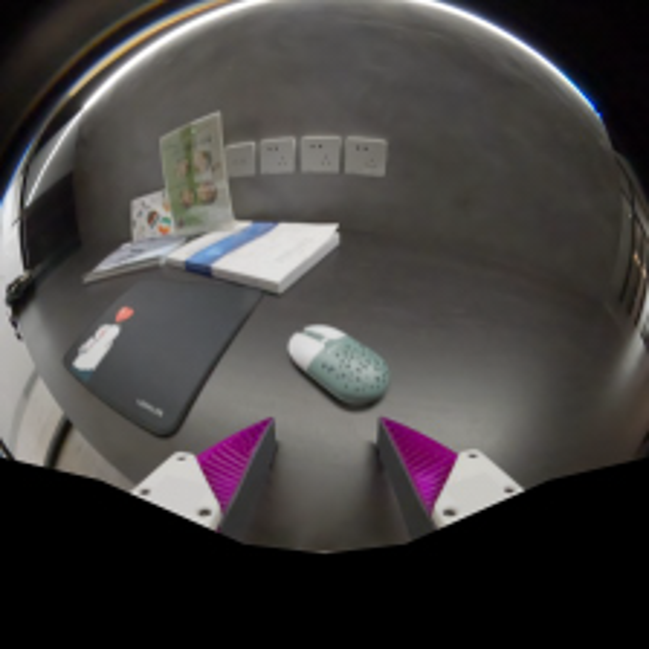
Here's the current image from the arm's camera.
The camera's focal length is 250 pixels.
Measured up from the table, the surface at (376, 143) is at 22.7 cm.
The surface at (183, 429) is 0.0 cm above the table.
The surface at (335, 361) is 2.7 cm above the table.
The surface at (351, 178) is 13.5 cm above the table.
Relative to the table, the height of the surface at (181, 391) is 0.0 cm.
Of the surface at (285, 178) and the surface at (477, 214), the surface at (285, 178) is higher.
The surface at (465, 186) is 16.4 cm above the table.
